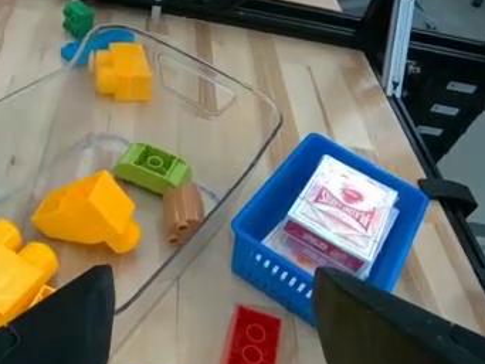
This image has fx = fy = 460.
Planning a pinch grasp on the green brick seen at <153, 169>: how wide is it, in inches? Digits only.
Answer:
1.5
Figure out the length of the green brick seen at <153, 169>. Give it in inches. Digits only.
Answer:
2.4
checking depth order, the small blue tray seen at <261, 266> or the green brick seen at <153, 169> nearer the camera?
Answer:
small blue tray
Compute the norm of the vector from the small blue tray seen at <261, 266> to the green brick seen at <153, 169>. Give it in inches. Digits only.
Answer:
4.9
